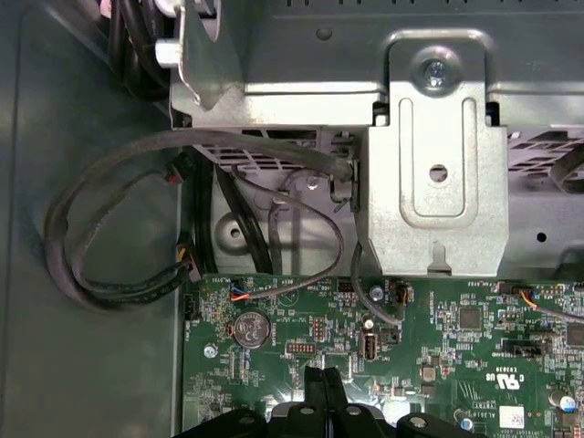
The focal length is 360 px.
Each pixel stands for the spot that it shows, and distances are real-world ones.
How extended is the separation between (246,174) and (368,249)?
0.117 m

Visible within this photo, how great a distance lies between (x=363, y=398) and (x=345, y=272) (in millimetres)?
70

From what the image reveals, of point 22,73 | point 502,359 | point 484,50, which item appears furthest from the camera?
point 502,359

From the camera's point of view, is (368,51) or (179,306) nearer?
(368,51)

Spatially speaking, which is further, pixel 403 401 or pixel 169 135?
pixel 403 401

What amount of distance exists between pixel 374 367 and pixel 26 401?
0.161 metres

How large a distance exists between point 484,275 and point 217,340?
0.485 feet

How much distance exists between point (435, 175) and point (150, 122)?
0.129 meters

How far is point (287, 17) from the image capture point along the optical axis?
0.436ft

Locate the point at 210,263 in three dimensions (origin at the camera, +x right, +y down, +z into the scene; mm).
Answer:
(-51, 25, 223)

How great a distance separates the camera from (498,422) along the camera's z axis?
19.7 cm

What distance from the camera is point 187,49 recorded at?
7.5 centimetres

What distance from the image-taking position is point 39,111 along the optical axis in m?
0.102

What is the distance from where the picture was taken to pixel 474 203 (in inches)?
4.85

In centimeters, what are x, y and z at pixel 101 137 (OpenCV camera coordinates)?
(-7.0, -3.2, 13.2)

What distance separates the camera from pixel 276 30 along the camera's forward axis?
13.2 cm

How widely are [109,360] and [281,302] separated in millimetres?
95

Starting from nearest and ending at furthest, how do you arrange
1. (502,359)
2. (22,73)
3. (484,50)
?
(22,73)
(484,50)
(502,359)

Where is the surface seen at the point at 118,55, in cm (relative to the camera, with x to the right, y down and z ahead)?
(-6.1, -5.9, 12.5)

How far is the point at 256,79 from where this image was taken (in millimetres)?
131

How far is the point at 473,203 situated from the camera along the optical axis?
0.123 metres

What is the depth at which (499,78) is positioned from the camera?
0.410 feet
